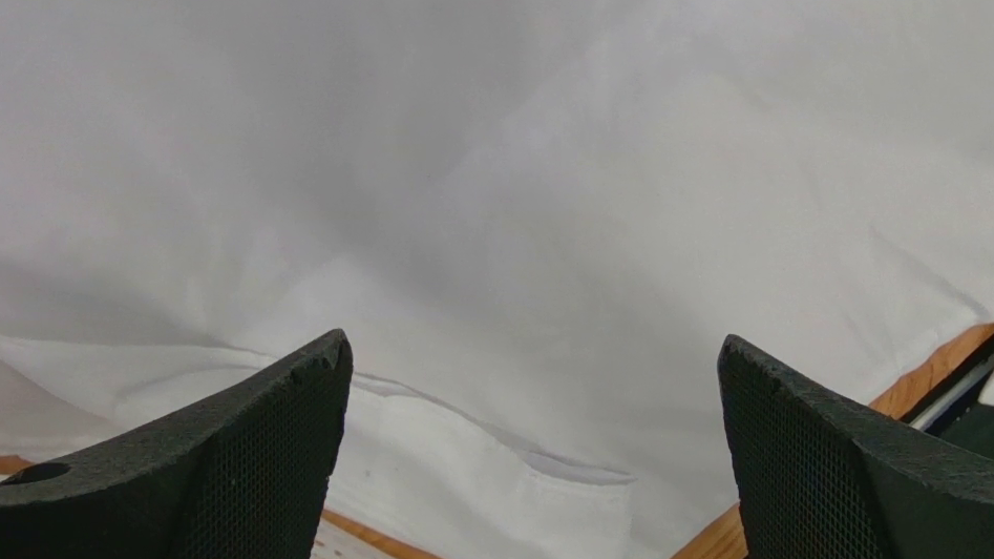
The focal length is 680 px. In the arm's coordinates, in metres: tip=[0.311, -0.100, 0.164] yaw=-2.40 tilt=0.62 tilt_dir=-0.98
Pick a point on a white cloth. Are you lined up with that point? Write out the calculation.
White cloth: pixel (543, 128)
Spot straight below the gripper: (497, 219)
Error right in the image ≈ 0.020 m
Error up in the image ≈ 0.039 m
Image right, in the arm's axes = (cos(yaw), sin(yaw)) = (cos(-2.40), sin(-2.40)) = (-0.737, -0.675)
Image up, in the arm's axes = (-sin(yaw), cos(yaw)) = (0.675, -0.737)
Move = error right × image right + error up × image up = 0.020 × (-0.737, -0.675) + 0.039 × (0.675, -0.737) = (0.012, -0.042) m
Goal = tip + move = (0.311, -0.100) + (0.012, -0.042) = (0.323, -0.142) m
Distance to move = √(0.012² + (-0.042)²) = 0.044 m
Lined up (within 0.02 m)? 0.044 ≥ 0.02, so no
